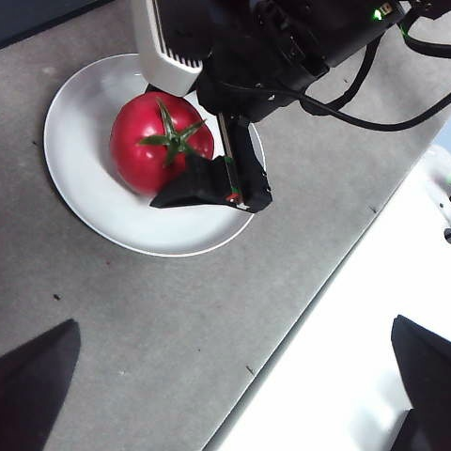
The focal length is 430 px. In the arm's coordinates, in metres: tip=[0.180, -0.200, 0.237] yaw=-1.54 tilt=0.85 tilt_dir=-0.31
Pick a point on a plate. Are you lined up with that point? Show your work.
Plate: pixel (85, 108)
Spot straight below the gripper: (134, 386)
Error right in the image ≈ -0.063 m
Error up in the image ≈ 0.214 m
Image right, in the arm's axes = (cos(yaw), sin(yaw)) = (cos(-1.54), sin(-1.54)) = (0.031, -1.000)
Image up, in the arm's axes = (-sin(yaw), cos(yaw)) = (1.000, 0.031)
Move = error right * image right + error up * image up = -0.063 * (0.031, -1.000) + 0.214 * (1.000, 0.031) = (0.212, 0.070) m
Target = tip + move = (0.180, -0.200) + (0.212, 0.070) = (0.392, -0.130) m
Length of the move = sqrt(0.212^2 + 0.070^2) = 0.223 m
Lined up (within 0.02 m)? 0.223 >= 0.02, so no
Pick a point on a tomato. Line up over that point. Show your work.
Tomato: pixel (158, 127)
Spot straight below the gripper: (134, 386)
Error right in the image ≈ -0.010 m (measured in the arm's xy plane; from this camera angle, the point appears right of the landing spot)
Error up in the image ≈ 0.173 m
Image right, in the arm's axes = (cos(yaw), sin(yaw)) = (cos(-1.54), sin(-1.54)) = (0.031, -1.000)
Image up, in the arm's axes = (-sin(yaw), cos(yaw)) = (1.000, 0.031)
Move = error right * image right + error up * image up = -0.010 * (0.031, -1.000) + 0.173 * (1.000, 0.031) = (0.173, 0.015) m
Target = tip + move = (0.180, -0.200) + (0.173, 0.015) = (0.353, -0.185) m
Length of the move = sqrt(0.173^2 + 0.015^2) = 0.174 m
Lined up before moving (within 0.02 m)? 0.174 >= 0.02, so no
